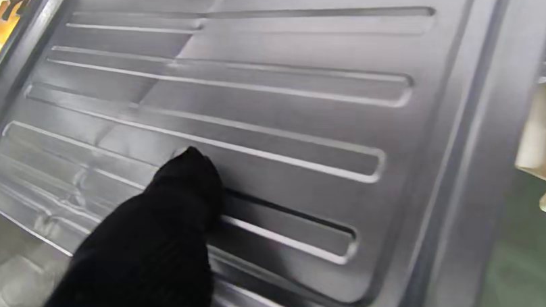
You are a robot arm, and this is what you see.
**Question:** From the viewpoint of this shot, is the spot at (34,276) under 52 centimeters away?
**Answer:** nope

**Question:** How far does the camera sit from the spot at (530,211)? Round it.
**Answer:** 56 centimeters

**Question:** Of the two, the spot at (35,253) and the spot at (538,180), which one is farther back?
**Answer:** the spot at (35,253)

